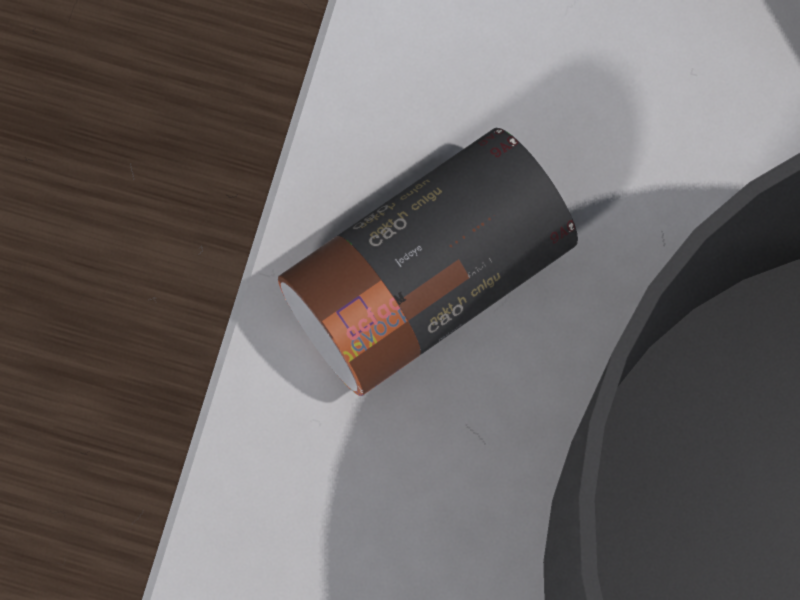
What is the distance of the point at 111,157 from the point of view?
4.745ft

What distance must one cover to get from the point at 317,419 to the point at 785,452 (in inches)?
4.25

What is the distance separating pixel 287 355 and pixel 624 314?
7.9cm

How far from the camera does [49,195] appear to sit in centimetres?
143.9

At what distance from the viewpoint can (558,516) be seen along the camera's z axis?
52.8 cm

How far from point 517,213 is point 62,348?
901 millimetres

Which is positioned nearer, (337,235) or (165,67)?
(337,235)

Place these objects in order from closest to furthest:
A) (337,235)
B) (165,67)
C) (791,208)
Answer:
1. (791,208)
2. (337,235)
3. (165,67)

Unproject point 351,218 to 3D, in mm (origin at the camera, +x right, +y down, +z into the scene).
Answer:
(-11, -19, 578)

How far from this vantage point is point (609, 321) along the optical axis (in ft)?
1.886

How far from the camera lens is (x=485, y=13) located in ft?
1.940

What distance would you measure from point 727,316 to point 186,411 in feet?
2.842

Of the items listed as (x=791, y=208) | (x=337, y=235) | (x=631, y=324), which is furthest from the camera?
(x=337, y=235)

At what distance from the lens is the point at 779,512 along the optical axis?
56.2 centimetres

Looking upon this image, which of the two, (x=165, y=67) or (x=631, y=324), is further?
(x=165, y=67)

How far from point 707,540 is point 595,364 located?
0.048 metres

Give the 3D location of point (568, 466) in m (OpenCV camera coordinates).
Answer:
(0.036, 0.035, 0.520)

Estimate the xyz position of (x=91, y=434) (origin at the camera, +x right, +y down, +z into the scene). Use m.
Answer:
(-0.176, 0.077, 1.408)

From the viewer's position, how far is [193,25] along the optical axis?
4.814ft

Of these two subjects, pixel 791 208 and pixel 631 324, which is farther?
pixel 791 208

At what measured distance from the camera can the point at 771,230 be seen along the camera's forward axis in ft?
1.749

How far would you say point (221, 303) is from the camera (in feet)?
4.688

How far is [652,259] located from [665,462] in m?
0.049
